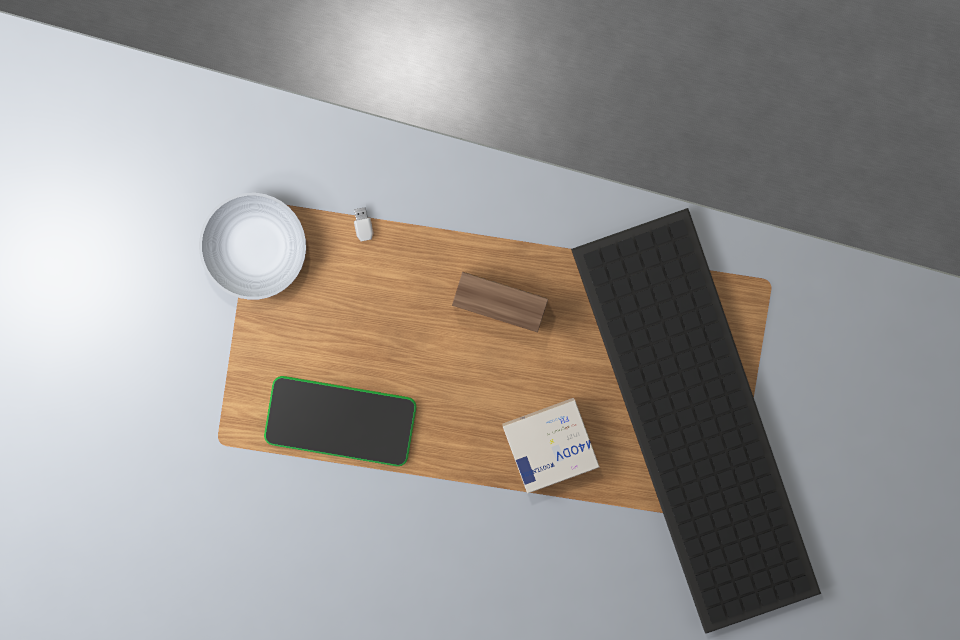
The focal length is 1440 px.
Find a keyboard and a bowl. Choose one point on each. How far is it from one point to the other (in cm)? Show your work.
Keyboard: pixel (696, 420), depth ≈ 152.2 cm
Bowl: pixel (252, 246), depth ≈ 152.3 cm
Offset in the image plane ≈ 50.4 cm
Depth offset = 152.3 − 152.2 = 0.1 cm
Distance = √(offset in the image plane² + depth offset²) = √(50.4² + 0.1²) = 50.4 cm
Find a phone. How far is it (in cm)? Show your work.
Pixel: (340, 421)
Edges: (268, 408), (411, 433)
Size in pixels = √((411 − 268)² + (433 − 408)²) = 145 px
Physical size ≈ 15.4 cm
Depth = focal length × physical size ÷ size in pixels = 1440 × 15.4 ÷ 145 = 152.9 cm
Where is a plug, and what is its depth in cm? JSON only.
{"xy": [363, 225], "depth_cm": 151.7}
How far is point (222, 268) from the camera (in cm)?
151.5
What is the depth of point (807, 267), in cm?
153.0
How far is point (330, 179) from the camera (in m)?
1.525
